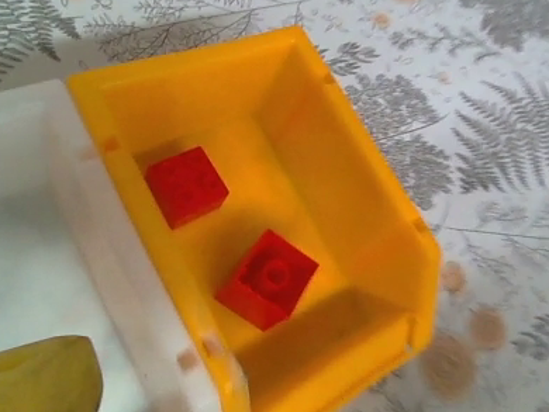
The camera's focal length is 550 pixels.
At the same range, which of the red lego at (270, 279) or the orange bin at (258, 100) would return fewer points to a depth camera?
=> the red lego
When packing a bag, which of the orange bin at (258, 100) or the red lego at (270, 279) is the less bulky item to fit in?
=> the red lego
